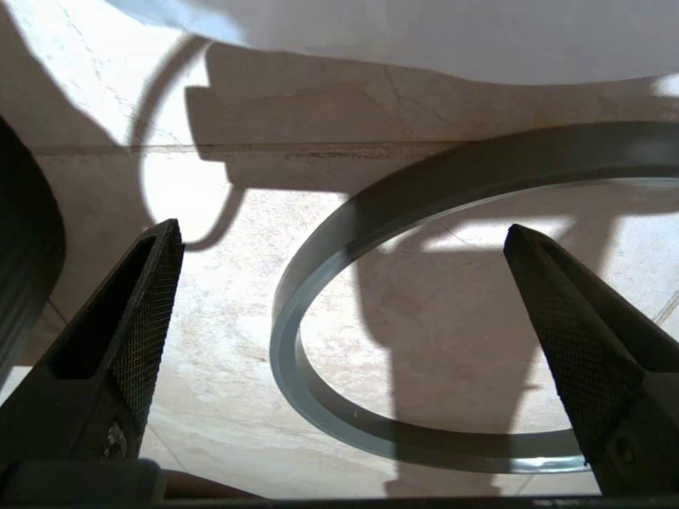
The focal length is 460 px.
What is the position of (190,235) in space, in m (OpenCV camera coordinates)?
(-0.063, -0.008, 0.188)

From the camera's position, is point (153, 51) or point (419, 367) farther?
point (419, 367)

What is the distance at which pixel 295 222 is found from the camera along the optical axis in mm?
179

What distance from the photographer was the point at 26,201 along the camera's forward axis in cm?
17.2

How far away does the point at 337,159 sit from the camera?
0.511 ft

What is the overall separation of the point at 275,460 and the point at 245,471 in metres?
0.049

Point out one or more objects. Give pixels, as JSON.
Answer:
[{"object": "ring", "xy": [283, 333]}]

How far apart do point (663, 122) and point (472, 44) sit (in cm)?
6.5

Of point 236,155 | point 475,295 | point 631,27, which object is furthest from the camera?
point 475,295

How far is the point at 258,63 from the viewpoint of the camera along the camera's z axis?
131 millimetres

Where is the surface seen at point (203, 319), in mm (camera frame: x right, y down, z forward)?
(-72, 34, 235)

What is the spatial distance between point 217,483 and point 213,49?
0.440m

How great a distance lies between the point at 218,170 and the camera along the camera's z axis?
163 mm

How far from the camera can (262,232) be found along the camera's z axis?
18.4 centimetres

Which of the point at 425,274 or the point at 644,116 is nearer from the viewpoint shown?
the point at 644,116

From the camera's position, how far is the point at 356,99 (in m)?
0.138

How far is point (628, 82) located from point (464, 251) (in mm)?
78

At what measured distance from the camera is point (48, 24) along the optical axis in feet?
0.417
